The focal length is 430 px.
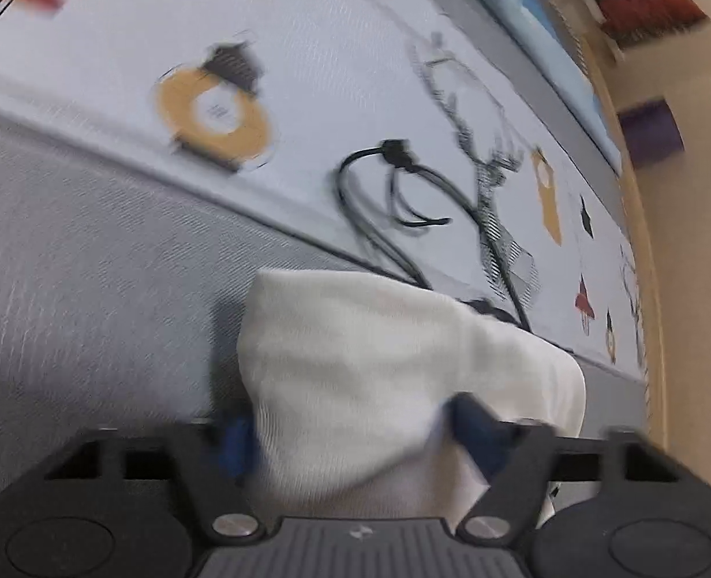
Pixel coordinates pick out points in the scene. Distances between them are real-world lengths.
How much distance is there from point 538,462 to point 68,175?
0.554 feet

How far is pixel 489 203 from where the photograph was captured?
34.1 cm

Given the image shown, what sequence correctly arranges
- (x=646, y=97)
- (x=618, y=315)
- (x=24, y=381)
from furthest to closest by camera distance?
(x=646, y=97) → (x=618, y=315) → (x=24, y=381)

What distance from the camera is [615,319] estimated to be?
1.959ft

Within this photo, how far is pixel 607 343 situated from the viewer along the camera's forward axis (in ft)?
1.759

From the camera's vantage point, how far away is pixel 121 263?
5.44 inches

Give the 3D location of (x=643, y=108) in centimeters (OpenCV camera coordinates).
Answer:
(90.0, -57.6, 104.1)

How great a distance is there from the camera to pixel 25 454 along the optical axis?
0.100m

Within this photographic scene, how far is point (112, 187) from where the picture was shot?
0.456ft

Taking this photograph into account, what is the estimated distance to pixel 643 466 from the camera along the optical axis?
7.3cm

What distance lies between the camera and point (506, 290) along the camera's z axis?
333mm

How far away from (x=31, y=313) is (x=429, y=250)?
8.69 inches

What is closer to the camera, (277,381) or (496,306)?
(277,381)

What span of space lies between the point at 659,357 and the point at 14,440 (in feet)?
3.298

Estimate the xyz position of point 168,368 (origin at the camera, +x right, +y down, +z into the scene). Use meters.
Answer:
(-0.068, 0.028, 0.144)

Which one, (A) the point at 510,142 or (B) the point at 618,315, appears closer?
(A) the point at 510,142

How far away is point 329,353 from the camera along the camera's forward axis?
124 mm

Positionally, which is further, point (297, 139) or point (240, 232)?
point (297, 139)

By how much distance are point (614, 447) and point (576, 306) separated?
42.6 cm

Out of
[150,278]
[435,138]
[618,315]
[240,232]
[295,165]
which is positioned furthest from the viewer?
[618,315]

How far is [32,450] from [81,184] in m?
0.094

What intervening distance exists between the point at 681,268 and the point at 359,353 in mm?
1313

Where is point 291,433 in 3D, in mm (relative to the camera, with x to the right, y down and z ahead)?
(-19, 42, 119)
